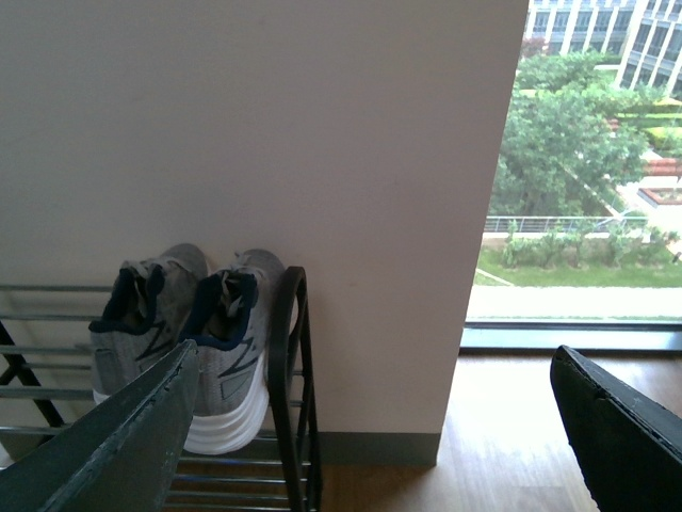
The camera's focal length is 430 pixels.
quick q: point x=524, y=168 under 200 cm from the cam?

yes

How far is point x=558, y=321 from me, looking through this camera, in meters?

1.161 m

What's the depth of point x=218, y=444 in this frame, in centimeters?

34.8 cm

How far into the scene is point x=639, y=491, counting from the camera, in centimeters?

7.4 cm

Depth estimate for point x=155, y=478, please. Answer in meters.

0.080 m

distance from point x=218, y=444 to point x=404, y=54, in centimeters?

40.7 cm

